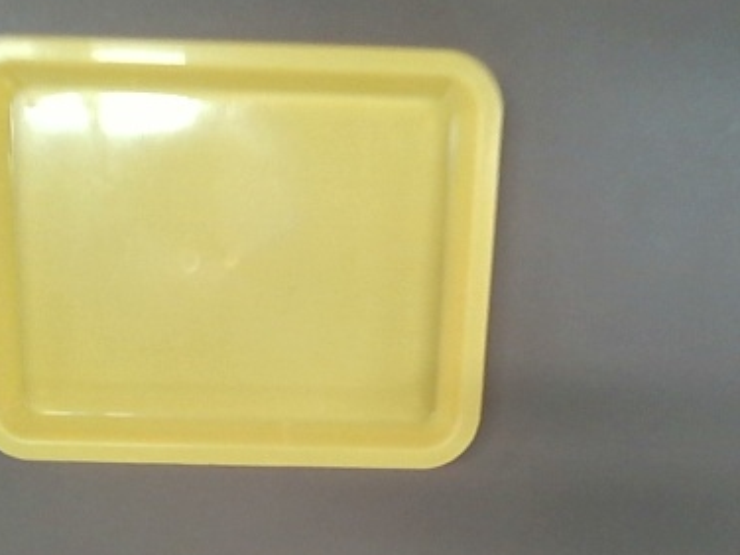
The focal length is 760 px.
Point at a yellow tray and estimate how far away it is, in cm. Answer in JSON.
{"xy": [227, 241], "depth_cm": 50.2}
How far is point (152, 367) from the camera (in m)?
0.519
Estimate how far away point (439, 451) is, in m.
0.508
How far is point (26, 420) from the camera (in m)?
0.515
